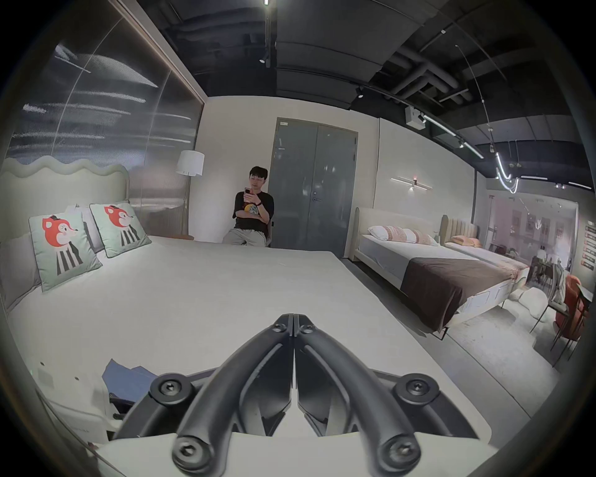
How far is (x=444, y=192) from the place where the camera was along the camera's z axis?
3101 millimetres

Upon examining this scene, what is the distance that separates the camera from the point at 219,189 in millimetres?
2635

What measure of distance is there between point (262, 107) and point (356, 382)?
132.48 inches

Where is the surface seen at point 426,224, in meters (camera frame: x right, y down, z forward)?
(2.619, -0.310, 2.992)

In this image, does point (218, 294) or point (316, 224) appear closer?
point (218, 294)

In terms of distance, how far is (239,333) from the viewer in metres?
0.425

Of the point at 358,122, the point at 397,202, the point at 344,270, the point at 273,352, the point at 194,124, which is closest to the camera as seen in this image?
the point at 273,352

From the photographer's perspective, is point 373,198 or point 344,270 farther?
point 373,198

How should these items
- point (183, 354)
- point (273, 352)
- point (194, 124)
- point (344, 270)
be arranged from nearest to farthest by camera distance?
point (273, 352) → point (183, 354) → point (344, 270) → point (194, 124)

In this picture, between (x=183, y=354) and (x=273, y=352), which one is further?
(x=183, y=354)

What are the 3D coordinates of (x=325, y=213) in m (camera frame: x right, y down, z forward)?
(0.457, -0.440, 2.940)

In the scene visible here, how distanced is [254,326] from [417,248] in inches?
94.26

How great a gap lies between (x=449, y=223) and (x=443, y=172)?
1.190 metres

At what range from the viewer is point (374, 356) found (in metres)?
0.379

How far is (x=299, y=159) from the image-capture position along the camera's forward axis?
270.3cm

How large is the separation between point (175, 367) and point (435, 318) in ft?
5.372

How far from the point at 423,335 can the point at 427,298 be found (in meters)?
0.327

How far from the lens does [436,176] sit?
2.999 metres

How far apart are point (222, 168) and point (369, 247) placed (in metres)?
2.622

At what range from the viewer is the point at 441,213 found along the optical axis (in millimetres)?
3187

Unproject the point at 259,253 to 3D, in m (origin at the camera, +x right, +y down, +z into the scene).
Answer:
(-0.260, 0.095, 1.172)

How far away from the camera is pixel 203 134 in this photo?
240.5 cm

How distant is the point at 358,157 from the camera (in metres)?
2.789
